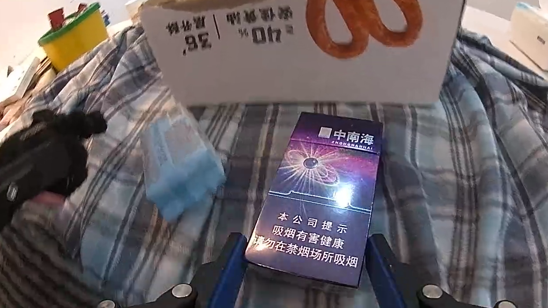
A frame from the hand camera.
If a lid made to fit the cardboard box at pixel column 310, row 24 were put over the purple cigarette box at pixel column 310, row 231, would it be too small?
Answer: no
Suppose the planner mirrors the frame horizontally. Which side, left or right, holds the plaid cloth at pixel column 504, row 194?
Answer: left
